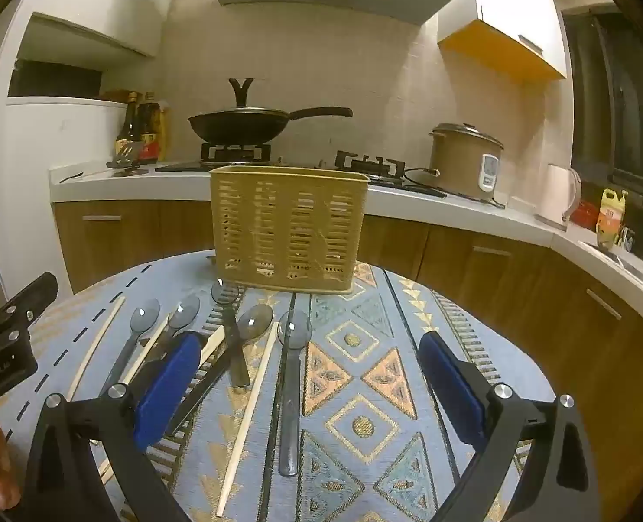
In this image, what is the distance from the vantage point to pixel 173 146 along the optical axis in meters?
0.944

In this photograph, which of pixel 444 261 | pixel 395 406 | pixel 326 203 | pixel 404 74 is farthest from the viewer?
pixel 404 74

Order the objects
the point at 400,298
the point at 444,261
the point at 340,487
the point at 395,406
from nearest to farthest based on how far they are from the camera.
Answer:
the point at 340,487 < the point at 395,406 < the point at 400,298 < the point at 444,261

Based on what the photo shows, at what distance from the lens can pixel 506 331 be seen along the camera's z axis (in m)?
0.717

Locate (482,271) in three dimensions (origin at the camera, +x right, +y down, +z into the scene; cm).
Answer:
(42.5, 2.8, 61.2)

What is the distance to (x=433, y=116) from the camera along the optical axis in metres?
0.966

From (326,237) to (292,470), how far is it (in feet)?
0.783

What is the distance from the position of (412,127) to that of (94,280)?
1.281m

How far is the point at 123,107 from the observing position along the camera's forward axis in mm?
666

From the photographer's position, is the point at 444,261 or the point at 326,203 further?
the point at 444,261

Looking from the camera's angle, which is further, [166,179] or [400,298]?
[166,179]

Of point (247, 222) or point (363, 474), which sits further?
point (247, 222)

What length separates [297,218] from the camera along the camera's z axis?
0.295 m

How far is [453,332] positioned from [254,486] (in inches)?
10.25

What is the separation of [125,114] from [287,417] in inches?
43.76

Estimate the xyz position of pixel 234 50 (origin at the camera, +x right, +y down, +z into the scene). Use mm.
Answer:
(-350, -872, 803)

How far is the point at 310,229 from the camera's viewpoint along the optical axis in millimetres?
302

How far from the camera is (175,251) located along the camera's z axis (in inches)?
21.26

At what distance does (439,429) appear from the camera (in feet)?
0.539

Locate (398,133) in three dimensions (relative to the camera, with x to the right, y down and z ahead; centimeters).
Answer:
(32.8, -53.3, 99.7)

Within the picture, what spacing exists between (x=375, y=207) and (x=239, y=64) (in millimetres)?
882

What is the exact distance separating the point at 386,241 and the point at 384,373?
0.378 meters

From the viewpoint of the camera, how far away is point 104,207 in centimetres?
47.0
